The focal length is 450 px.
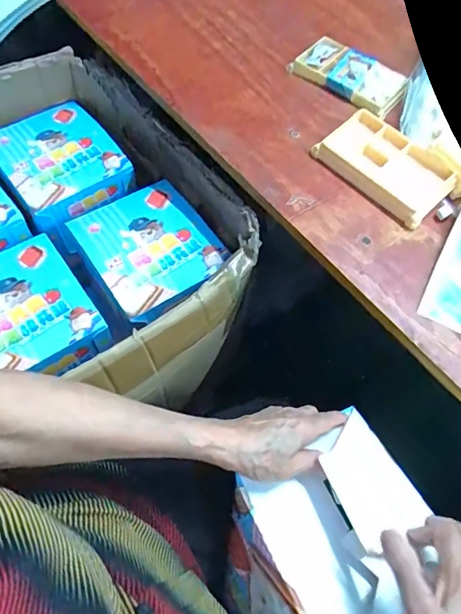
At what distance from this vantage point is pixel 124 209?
570 mm

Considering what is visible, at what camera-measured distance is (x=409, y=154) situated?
480 mm

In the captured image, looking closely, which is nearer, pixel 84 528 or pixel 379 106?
pixel 84 528

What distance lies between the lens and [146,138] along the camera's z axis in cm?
59.4

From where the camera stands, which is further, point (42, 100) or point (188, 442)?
point (42, 100)

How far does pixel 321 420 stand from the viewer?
413mm

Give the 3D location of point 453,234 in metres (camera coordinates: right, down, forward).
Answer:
(0.217, -0.070, 0.441)

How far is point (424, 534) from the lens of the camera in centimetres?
35.9

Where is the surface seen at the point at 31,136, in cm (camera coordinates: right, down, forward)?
(-26.9, -23.0, 61.3)

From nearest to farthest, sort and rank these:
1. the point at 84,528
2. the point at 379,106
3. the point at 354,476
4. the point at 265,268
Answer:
the point at 84,528, the point at 354,476, the point at 265,268, the point at 379,106

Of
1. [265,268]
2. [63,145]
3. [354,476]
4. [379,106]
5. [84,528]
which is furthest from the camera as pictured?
[63,145]

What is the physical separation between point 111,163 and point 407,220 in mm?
384

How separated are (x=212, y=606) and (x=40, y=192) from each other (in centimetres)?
50.1

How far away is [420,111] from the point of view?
0.508m

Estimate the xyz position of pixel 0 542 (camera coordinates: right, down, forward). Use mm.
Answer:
(-115, 117, 225)

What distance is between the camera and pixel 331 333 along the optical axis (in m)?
0.449

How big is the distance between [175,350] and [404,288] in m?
0.234

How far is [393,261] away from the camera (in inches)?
17.45

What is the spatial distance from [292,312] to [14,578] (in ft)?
1.064

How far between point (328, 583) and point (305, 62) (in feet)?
1.851

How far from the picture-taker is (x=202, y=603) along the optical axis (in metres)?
0.383

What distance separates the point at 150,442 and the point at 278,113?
398mm

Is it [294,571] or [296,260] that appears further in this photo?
[296,260]
